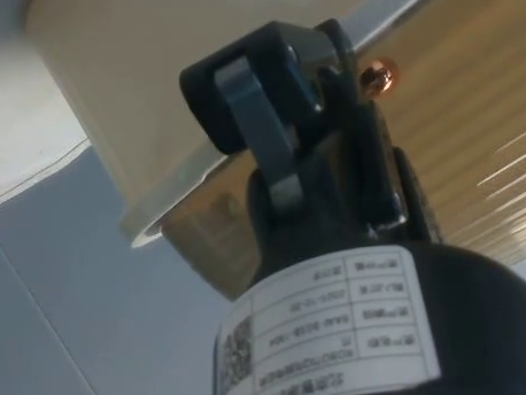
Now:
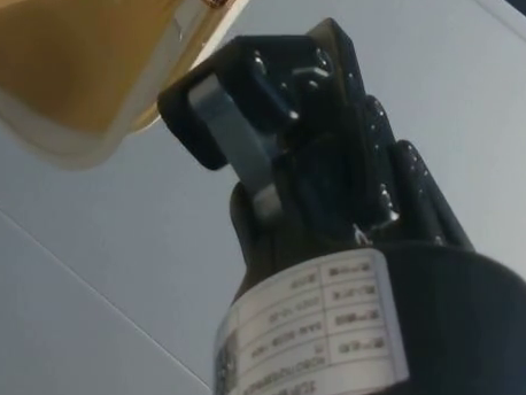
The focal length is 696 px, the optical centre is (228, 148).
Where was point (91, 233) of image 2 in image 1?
[105, 315]
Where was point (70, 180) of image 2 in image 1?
[102, 259]
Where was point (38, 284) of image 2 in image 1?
[38, 350]
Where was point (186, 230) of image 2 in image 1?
[196, 338]
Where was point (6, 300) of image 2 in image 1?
[1, 357]
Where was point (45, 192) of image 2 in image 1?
[75, 263]
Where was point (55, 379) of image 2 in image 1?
out of view
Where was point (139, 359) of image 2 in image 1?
out of view
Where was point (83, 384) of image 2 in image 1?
out of view
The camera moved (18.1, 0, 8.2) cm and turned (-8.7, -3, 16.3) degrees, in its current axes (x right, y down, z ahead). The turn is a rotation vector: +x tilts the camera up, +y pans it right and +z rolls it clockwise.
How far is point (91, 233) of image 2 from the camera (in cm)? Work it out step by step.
Match in image 1: (105, 315)
Lens distortion: small
Without the rotation = (105, 315) rotated by (8.7, 3, -16.3) degrees = (180, 229)
Parallax in x = 180 − 91 = 89 px
Pixels from centre = 180 − 228 = -48 px
Depth = (focal length × move right − pixels from centre × move ahead) ÷ parallax = (696 × 18.1 − (-48) × 8.2) ÷ 89 = (12597.6 − (-393.6)) ÷ 89 = 12991.2 ÷ 89 = 146.0 cm
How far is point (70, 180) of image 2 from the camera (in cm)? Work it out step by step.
Match in image 1: (102, 259)
Lens distortion: small
Without the rotation = (102, 259) rotated by (8.7, 3, -16.3) degrees = (161, 178)
Parallax in x = 161 − 70 = 91 px
Pixels from centre = 161 − 228 = -67 px
Depth = (focal length × move right − pixels from centre × move ahead) ÷ parallax = (696 × 18.1 − (-67) × 8.2) ÷ 91 = (12597.6 − (-549.4)) ÷ 91 = 13147 ÷ 91 = 144.5 cm
